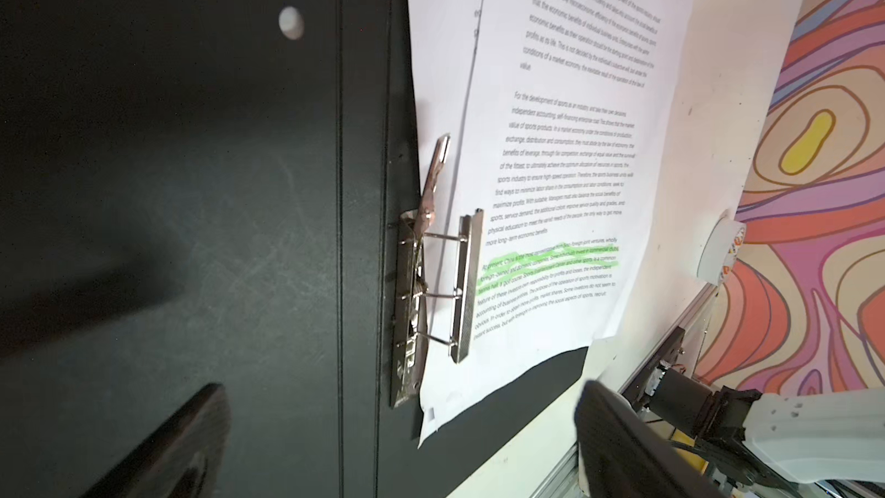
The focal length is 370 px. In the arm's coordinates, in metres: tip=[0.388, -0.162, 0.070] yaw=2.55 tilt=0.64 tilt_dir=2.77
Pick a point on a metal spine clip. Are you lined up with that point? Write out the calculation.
Metal spine clip: at (413, 337)
Where the gripper would land if lowered vertically: (303, 304)
Gap right in the image ≈ 0.052 m
Gap up in the image ≈ -0.038 m
Image right, in the arm's axes = (cos(yaw), sin(yaw)) = (cos(2.55), sin(2.55)) = (-0.830, 0.558)
Image up, in the arm's axes = (-sin(yaw), cos(yaw)) = (-0.558, -0.830)
Move = gap right * image right + gap up * image up = 0.052 * (-0.830, 0.558) + (-0.038) * (-0.558, -0.830) = (-0.022, 0.061) m
Target = tip + move = (0.388, -0.162) + (-0.022, 0.061) = (0.366, -0.101) m
Distance to move = sqrt((-0.022)^2 + 0.061^2) = 0.065 m
Lined up (within 0.02 m)? 0.065 >= 0.02, so no
